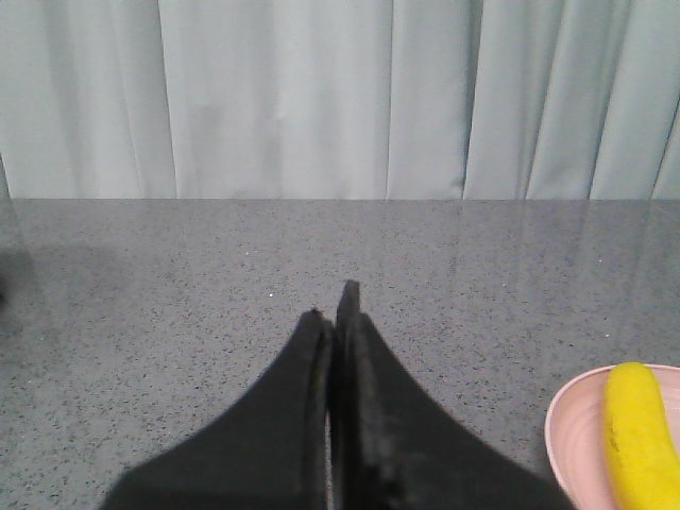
the banana located at (643,435) depth (from camera) = 31.8 cm.
the spot at (367,470) depth (from camera) = 6.6 cm.
the spot at (652,118) depth (from camera) = 74.0 cm.
the spot at (352,175) depth (from camera) = 77.9 cm.
the spot at (296,171) depth (from camera) = 77.7 cm.
the spot at (167,273) depth (from camera) = 58.1 cm.
camera depth of the spot at (33,35) = 69.9 cm.
lens-to-spot at (285,41) distance = 70.3 cm.
